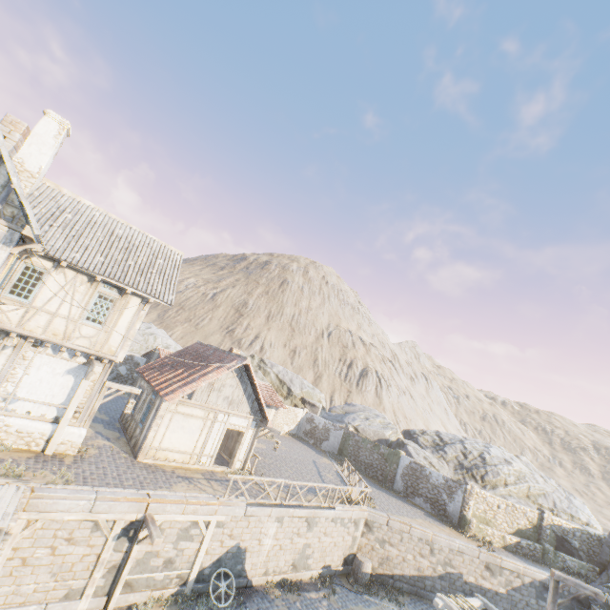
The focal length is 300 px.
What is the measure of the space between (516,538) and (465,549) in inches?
240

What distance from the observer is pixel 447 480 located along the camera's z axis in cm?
2373

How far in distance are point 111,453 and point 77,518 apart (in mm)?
4461

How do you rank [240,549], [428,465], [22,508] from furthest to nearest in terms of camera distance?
[428,465], [240,549], [22,508]

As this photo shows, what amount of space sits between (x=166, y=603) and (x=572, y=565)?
2701 cm

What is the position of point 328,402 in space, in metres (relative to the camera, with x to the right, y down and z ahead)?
(4.19, 17.55, 54.78)

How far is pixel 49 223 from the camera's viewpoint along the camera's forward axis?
12.0m

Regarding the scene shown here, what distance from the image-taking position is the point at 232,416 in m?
16.8

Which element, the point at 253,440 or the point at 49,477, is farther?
the point at 253,440

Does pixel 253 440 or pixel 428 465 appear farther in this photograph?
pixel 428 465

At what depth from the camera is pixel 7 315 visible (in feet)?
35.7

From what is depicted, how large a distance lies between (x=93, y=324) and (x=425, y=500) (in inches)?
1033

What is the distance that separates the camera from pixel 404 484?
25875 millimetres

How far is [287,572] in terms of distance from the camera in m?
15.0

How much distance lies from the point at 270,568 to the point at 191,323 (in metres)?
55.8

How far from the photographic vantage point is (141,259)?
14.3 metres

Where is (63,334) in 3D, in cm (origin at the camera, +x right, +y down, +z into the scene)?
(-941, 113, 1188)

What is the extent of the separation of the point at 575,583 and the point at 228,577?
41.4ft

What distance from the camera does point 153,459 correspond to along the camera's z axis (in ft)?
47.2

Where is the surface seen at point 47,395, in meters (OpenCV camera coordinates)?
(-10.21, 3.57, 12.08)

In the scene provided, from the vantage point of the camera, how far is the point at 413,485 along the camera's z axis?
25359mm

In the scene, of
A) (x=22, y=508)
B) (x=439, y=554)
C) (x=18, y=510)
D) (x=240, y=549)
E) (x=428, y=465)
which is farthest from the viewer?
(x=428, y=465)

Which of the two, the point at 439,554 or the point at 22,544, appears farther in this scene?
the point at 439,554
